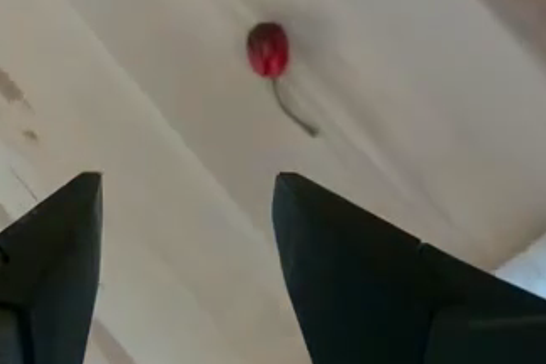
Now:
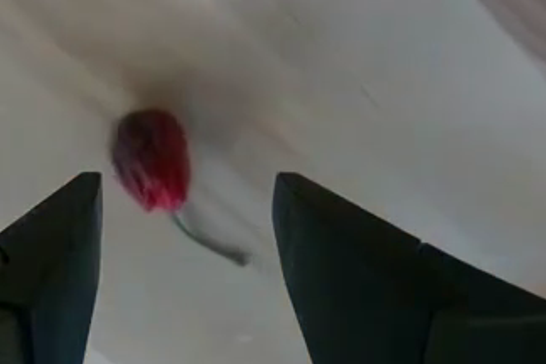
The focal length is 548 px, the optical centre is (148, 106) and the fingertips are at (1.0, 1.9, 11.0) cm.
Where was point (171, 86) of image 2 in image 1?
[283, 13]
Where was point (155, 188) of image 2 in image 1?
[269, 57]
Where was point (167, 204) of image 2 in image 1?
[274, 71]
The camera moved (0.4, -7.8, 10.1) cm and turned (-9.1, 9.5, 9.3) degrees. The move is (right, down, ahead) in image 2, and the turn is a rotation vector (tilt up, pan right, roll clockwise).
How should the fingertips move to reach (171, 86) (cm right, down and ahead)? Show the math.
Match in image 1: (283, 13)
Lens distortion: small
Corrected for the turn = (283, 13) rotated by (9.1, -9.5, -9.3) degrees = (169, -90)
Disparity in y = -90 - 86 = -176 px
Pixels from centre = -90 - 106 = -196 px
Depth = (focal length * move down - pixels from centre * move ahead) / disparity = (548 * (-7.8) - (-196) * 10.1) / (-176) = (-4274.4 - (-1979.6)) / (-176) = -2294.8 / (-176) = 13.0 cm
Right of the camera = (x - centre x) * depth / focal length = (171 - 148) * 13.0 / 548 = 0.5 cm
Down from the camera = (y - centre y) * depth / focal length = (86 - 106) * 13.0 / 548 = -0.5 cm
Offset = (right, down, depth) - fingertips = (0.5, -0.5, 13.0) - (1.0, 1.9, 11.0) = (-0.5, -2.4, 2.0) cm
Would closing now pinch that exact spot? no
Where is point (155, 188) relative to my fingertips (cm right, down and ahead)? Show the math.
Match in image 1: (269, 57)
Lens distortion: small
Corrected for the turn = (269, 57) rotated by (9.1, -9.5, -9.3) degrees = (162, -42)
Disparity in y = -42 - 188 = -230 px
Pixels from centre = -42 - 106 = -148 px
Depth = (focal length * move down - pixels from centre * move ahead) / disparity = (548 * (-7.8) - (-148) * 10.1) / (-230) = (-4274.4 - (-1494.8)) / (-230) = -2779.6 / (-230) = 12.1 cm
Right of the camera = (x - centre x) * depth / focal length = (155 - 148) * 12.1 / 548 = 0.2 cm
Down from the camera = (y - centre y) * depth / focal length = (188 - 106) * 12.1 / 548 = 1.8 cm
Offset = (right, down, depth) - fingertips = (0.2, 1.8, 12.1) - (1.0, 1.9, 11.0) = (-0.8, -0.1, 1.1) cm
Would closing now pinch that exact spot? maybe
